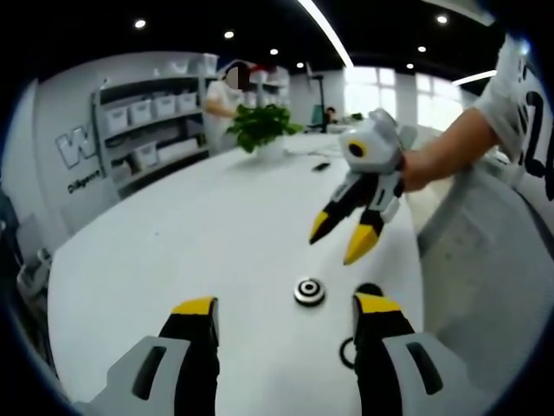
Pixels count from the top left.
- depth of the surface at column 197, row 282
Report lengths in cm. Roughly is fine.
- 27 cm
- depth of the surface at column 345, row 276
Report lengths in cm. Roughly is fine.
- 26 cm
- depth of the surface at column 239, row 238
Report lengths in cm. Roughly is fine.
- 37 cm
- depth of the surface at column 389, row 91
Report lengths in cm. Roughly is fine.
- 355 cm
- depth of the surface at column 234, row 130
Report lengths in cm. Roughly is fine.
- 76 cm
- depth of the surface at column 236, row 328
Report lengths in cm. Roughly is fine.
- 20 cm
